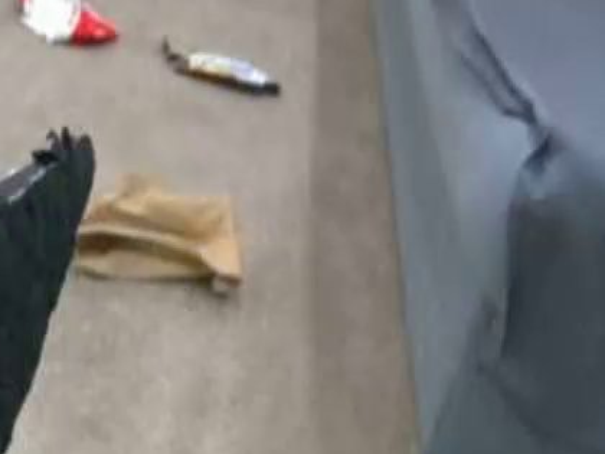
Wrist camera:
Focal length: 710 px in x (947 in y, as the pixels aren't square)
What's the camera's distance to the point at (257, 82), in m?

1.140 m

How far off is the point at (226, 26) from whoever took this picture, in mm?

1298 mm

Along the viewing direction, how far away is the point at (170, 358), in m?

0.735 m

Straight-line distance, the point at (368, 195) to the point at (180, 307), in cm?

36.6 cm

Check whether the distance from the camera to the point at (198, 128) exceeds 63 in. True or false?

False

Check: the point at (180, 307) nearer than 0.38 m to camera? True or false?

False

